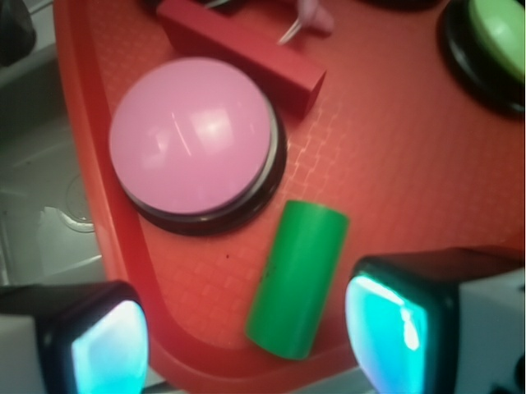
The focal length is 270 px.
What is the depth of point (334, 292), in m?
0.131
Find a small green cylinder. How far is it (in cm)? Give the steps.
Pixel: (298, 278)
Edge pixels: (273, 354), (319, 204)
Apparent size = sqrt((319 - 273)^2 + (354 - 204)^2) = 157 px
Physical size: about 6.4 cm
Depth = focal length * physical size / apparent size = 270 * 6.4 / 157 = 11.0 cm
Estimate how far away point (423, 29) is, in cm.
14.9
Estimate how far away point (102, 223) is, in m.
0.125
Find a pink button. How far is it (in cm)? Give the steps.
Pixel: (191, 134)
Edge pixels: (132, 194), (248, 78)
Apparent size = sqrt((248 - 132)^2 + (194 - 78)^2) = 164 px
Physical size: about 6.9 cm
Depth = focal length * physical size / apparent size = 270 * 6.9 / 164 = 11.4 cm
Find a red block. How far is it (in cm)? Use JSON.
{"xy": [238, 48], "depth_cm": 12.3}
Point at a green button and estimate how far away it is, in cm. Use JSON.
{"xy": [500, 25], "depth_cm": 11.6}
